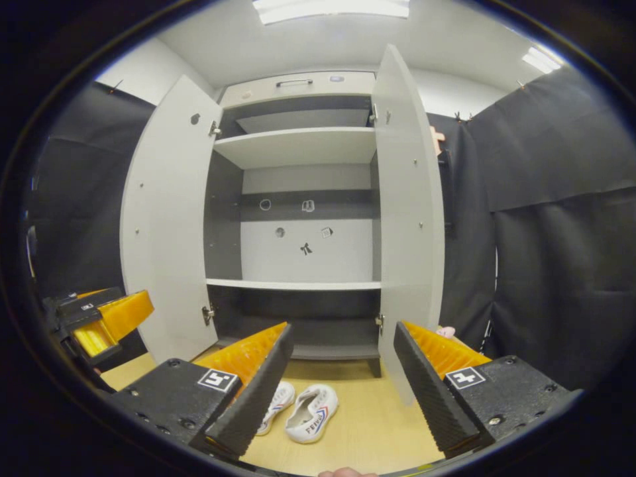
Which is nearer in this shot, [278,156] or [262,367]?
[262,367]

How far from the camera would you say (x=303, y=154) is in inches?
26.30

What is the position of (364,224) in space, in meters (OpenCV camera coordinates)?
(0.163, -0.055, 0.740)

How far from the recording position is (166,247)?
14.72 inches

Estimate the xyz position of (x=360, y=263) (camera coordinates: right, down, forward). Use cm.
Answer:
(14.9, 10.0, 74.1)

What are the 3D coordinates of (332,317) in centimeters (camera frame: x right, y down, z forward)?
(4.7, 32.5, 71.9)

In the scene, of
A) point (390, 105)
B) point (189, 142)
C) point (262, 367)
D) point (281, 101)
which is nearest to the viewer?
point (262, 367)

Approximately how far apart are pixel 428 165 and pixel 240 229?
2.355ft

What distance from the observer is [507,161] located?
692mm

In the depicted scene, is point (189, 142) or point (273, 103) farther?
point (273, 103)

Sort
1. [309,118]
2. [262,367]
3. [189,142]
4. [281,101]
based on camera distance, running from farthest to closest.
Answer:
[309,118], [281,101], [189,142], [262,367]

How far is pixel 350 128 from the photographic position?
1.660 ft

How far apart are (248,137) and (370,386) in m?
0.87

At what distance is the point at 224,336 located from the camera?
1.749 ft

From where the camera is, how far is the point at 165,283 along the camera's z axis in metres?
0.36

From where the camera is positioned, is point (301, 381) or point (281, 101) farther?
point (281, 101)

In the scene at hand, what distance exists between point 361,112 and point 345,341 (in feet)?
2.73

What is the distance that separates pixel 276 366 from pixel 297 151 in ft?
2.23

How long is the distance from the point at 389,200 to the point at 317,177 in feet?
1.41

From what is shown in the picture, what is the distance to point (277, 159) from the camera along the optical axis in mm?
713

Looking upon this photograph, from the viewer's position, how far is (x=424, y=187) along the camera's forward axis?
237 millimetres

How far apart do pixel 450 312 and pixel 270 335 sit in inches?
45.64

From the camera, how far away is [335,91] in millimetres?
502
